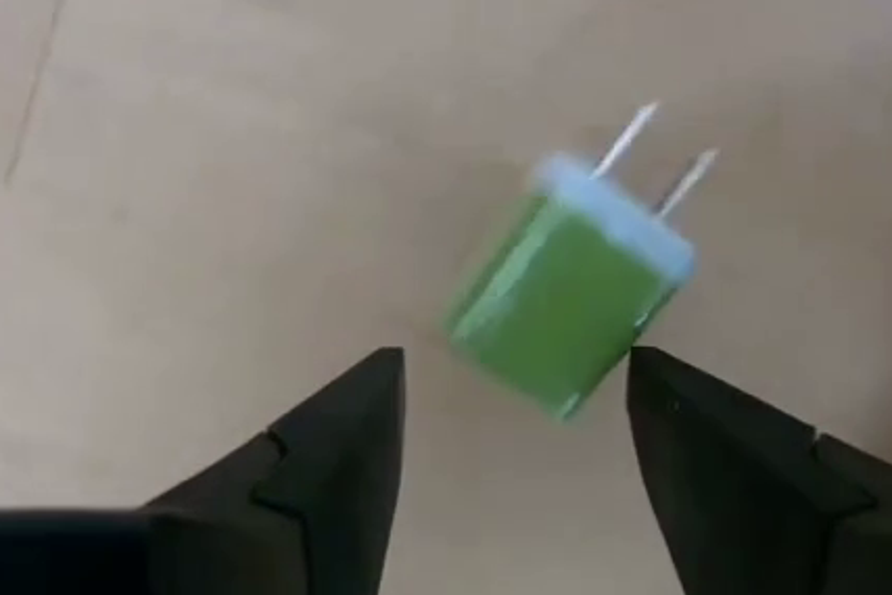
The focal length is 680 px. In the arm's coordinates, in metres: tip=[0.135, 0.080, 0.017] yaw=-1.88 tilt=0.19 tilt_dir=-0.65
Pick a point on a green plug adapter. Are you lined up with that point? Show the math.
Green plug adapter: pixel (569, 289)
Going straight down, the gripper lands at: (512, 368)
Offset right in the image ~ 0.009 m
Offset up in the image ~ 0.013 m
Image right, in the arm's axes = (cos(yaw), sin(yaw)) = (cos(-1.88), sin(-1.88)) = (-0.304, -0.953)
Image up, in the arm's axes = (-sin(yaw), cos(yaw)) = (0.953, -0.304)
Move = offset right * image right + offset up * image up = 0.009 * (-0.304, -0.953) + 0.013 * (0.953, -0.304) = (0.010, -0.013) m
New position = tip + move = (0.135, 0.080) + (0.010, -0.013) = (0.145, 0.067) m
Length of the move = sqrt(0.010**2 + (-0.013)**2) = 0.016 m
Lined up (within 0.02 m)? 0.016 < 0.02, so yes
